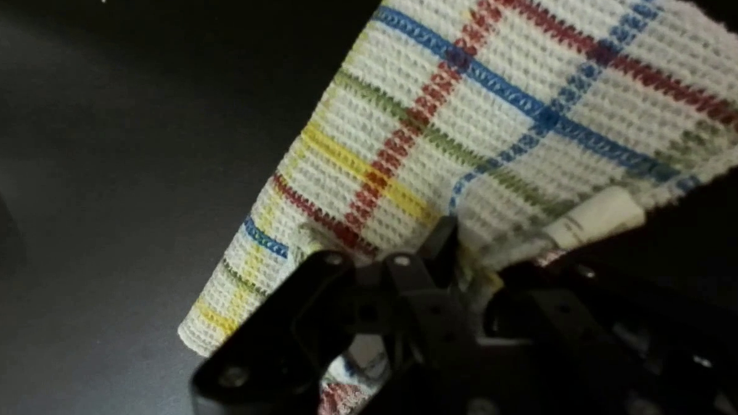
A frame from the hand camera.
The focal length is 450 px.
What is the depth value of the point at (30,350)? It's about 37.6 cm away.
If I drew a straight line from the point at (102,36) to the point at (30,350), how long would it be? That's roughly 26.4 cm.
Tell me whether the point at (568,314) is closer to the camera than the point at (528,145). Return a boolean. true
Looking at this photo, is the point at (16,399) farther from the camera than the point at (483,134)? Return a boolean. true
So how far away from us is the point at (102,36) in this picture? Looks like 29.5 cm.
